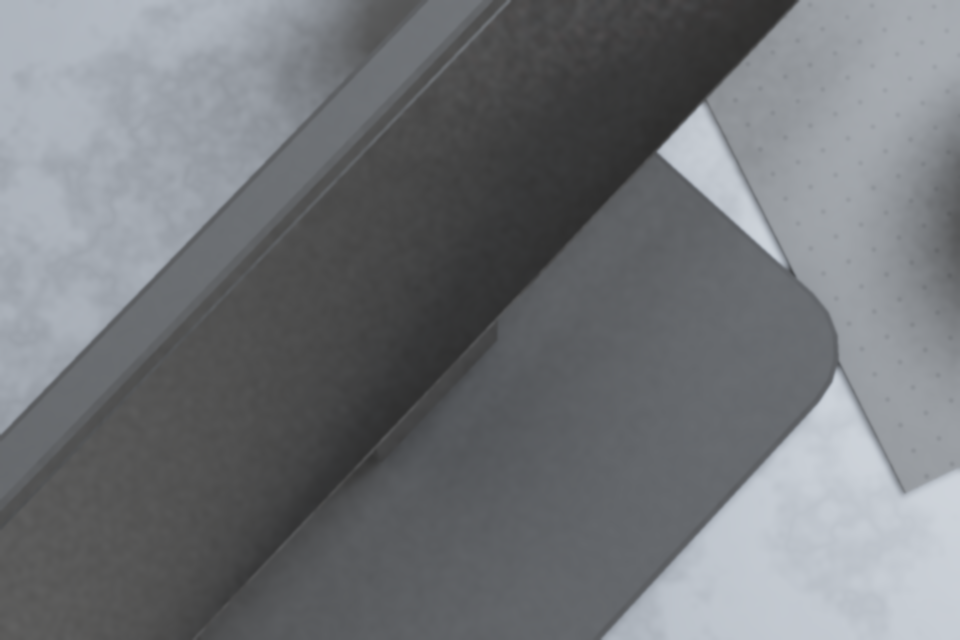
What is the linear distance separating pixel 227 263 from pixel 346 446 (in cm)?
26.5

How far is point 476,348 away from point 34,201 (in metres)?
0.164

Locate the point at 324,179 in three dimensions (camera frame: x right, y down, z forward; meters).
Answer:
(-0.024, -0.021, 0.394)

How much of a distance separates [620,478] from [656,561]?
2.9 centimetres

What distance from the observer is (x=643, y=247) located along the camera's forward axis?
0.854 metres

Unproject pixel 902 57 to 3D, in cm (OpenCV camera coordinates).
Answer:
(14.2, -8.8, 87.4)

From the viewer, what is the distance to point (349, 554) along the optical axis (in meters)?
0.838

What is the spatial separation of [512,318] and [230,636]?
5.41 inches

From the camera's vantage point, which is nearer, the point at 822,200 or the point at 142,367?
the point at 142,367

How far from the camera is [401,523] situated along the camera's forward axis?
840mm

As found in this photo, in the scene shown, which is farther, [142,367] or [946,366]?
[946,366]

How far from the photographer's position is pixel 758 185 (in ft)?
2.845

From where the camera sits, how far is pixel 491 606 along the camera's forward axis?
0.835 m

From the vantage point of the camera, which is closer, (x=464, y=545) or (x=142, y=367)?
(x=142, y=367)

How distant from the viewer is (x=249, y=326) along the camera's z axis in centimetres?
43.0

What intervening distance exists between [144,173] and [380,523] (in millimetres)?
143

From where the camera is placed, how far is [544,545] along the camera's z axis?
2.750 ft

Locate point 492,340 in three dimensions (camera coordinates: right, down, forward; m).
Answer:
(0.004, 0.007, 0.838)

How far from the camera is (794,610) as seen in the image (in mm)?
847

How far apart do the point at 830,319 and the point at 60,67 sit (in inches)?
10.67

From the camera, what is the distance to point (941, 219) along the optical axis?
0.865m
